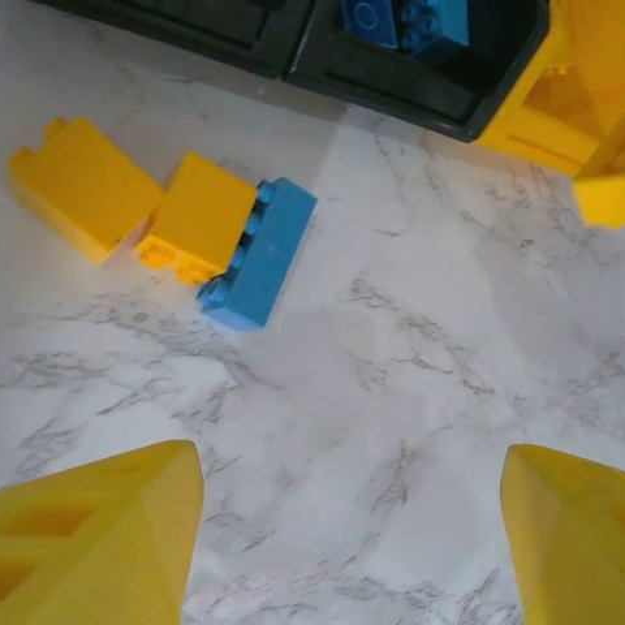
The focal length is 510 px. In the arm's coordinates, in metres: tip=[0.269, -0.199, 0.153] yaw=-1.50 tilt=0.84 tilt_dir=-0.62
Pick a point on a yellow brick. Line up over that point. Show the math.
Yellow brick: at (199, 215)
Going straight down, the gripper lands at: (156, 407)
Error right in the image ≈ 0.004 m
Error up in the image ≈ 0.076 m
Image right, in the arm's axes = (cos(yaw), sin(yaw)) = (cos(-1.50), sin(-1.50)) = (0.071, -0.997)
Image up, in the arm's axes = (-sin(yaw), cos(yaw)) = (0.997, 0.071)
Move = error right × image right + error up × image up = 0.004 × (0.071, -0.997) + 0.076 × (0.997, 0.071) = (0.076, 0.001) m
New position = tip + move = (0.269, -0.199) + (0.076, 0.001) = (0.345, -0.198) m
Length of the move = √(0.076² + 0.001²) = 0.076 m
Already lined up (within 0.02 m)? 0.076 ≥ 0.02, so no
